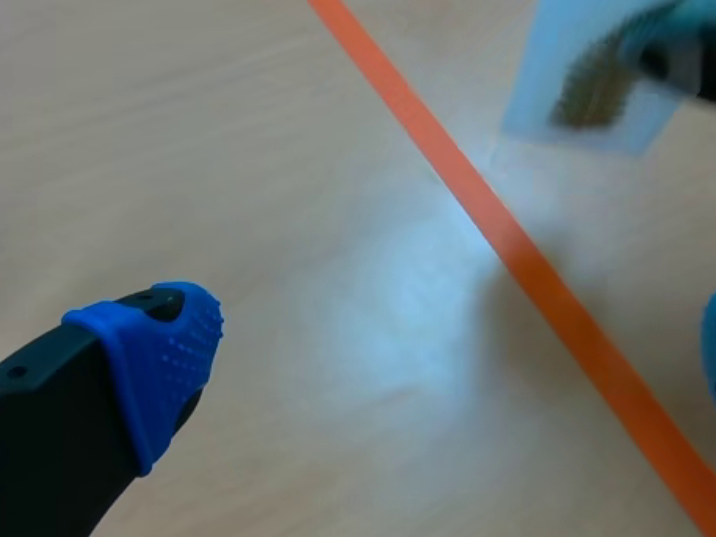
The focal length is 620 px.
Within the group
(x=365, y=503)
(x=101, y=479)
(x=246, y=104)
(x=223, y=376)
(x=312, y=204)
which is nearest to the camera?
(x=101, y=479)

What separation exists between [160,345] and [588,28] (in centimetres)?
16.7

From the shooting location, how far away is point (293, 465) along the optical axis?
249 mm

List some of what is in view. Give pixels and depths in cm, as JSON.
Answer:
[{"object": "brownish leaf", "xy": [602, 64], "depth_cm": 20.3}]

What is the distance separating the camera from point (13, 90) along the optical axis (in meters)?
0.369

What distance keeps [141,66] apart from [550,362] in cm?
28.4

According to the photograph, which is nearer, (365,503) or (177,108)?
(365,503)

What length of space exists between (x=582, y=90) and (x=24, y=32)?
343 millimetres

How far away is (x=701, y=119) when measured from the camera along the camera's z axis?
324 mm

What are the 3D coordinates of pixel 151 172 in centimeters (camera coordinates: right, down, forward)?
(-10.7, -5.0, 33.1)

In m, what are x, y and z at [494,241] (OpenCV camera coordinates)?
(0.066, -0.013, 0.295)

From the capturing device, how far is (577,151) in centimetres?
31.9

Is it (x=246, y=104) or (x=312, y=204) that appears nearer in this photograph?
(x=312, y=204)

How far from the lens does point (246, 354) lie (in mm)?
275

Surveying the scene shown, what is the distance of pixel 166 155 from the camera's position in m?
0.336

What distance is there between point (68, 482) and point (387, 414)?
187 millimetres

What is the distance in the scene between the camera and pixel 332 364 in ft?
0.885

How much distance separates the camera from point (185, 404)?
0.105m
